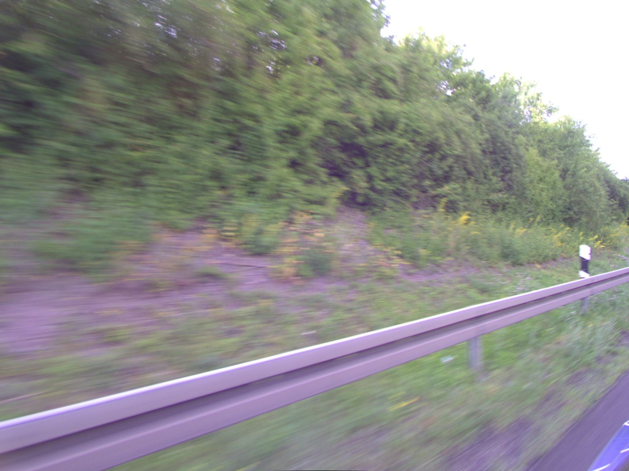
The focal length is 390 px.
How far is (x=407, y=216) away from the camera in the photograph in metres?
10.5

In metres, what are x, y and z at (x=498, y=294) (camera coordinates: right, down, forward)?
(3.86, 1.20, 8.11)

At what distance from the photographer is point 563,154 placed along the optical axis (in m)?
20.1

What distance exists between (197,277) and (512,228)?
11.2 meters

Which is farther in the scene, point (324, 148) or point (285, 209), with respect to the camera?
point (324, 148)

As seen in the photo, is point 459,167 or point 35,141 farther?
point 459,167

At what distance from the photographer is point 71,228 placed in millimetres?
5062

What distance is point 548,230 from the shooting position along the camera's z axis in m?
15.7

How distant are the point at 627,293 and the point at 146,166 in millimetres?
9425

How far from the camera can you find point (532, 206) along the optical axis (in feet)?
52.4

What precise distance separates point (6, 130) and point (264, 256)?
3.87 m

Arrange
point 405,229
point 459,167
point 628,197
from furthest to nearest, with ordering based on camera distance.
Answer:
point 628,197 > point 459,167 > point 405,229

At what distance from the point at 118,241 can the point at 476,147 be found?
10.7 metres

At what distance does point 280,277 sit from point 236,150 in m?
2.53

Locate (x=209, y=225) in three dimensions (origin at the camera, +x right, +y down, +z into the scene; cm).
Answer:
(-172, -16, 647)

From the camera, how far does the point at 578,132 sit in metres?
23.4

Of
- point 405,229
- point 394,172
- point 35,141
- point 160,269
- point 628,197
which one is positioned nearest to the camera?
point 160,269

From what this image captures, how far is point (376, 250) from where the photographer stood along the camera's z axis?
7849mm

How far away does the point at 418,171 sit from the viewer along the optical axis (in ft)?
35.6

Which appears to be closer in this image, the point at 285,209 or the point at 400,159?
the point at 285,209

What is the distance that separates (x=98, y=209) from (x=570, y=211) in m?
19.8

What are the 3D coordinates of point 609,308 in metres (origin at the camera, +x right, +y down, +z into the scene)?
(5.66, 1.35, 7.37)

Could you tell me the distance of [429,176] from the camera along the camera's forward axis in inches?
462
